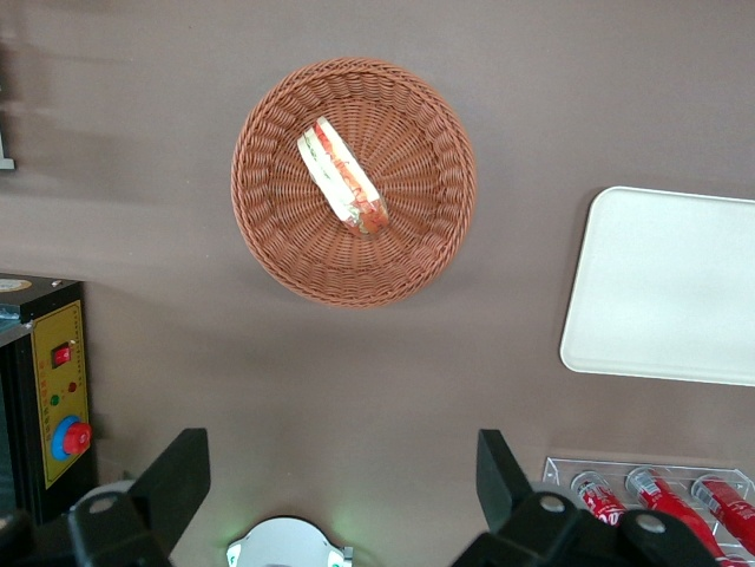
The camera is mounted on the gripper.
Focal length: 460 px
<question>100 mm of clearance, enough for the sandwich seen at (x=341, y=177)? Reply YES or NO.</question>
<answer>YES</answer>
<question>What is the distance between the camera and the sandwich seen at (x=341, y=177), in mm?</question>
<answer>Roughly 502 mm.</answer>
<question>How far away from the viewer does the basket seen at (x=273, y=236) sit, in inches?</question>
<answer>Roughly 23.2 in.</answer>
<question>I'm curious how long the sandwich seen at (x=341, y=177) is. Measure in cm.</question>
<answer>I'd say 15.0 cm.</answer>
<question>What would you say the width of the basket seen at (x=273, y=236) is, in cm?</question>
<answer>Around 29.2 cm, I'd say.</answer>
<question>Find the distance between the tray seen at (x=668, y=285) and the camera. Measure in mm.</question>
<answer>Looks like 640 mm.</answer>
